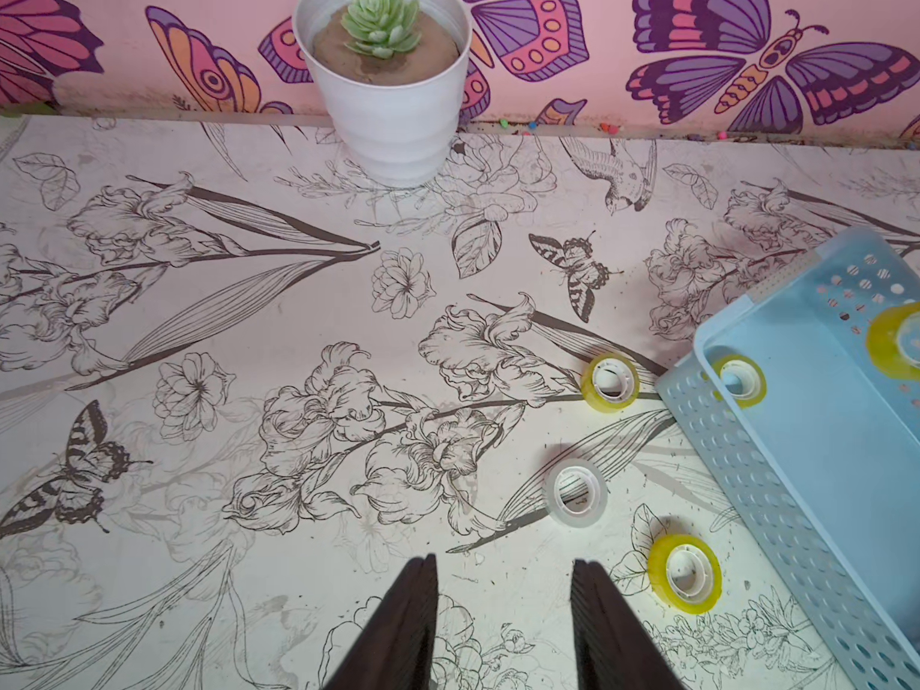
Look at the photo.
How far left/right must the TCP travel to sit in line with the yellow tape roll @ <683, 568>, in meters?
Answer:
right by 0.135 meters
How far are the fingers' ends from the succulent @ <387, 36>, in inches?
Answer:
13.6 inches
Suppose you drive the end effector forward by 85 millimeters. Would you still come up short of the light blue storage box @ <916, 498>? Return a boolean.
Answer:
true
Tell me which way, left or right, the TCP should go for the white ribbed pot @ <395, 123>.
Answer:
left
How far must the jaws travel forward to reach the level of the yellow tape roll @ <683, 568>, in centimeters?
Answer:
14.3 centimeters
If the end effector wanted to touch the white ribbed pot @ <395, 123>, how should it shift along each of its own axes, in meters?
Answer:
left by 0.083 meters, then up by 0.094 meters, then forward by 0.282 meters
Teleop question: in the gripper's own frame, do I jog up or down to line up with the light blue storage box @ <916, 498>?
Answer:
down
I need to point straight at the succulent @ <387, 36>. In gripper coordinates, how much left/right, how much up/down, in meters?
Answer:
left by 0.086 meters, then up by 0.148 meters
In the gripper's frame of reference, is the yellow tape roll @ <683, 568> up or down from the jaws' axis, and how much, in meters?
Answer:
down by 0.189 meters
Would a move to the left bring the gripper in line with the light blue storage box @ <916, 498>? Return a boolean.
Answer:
false
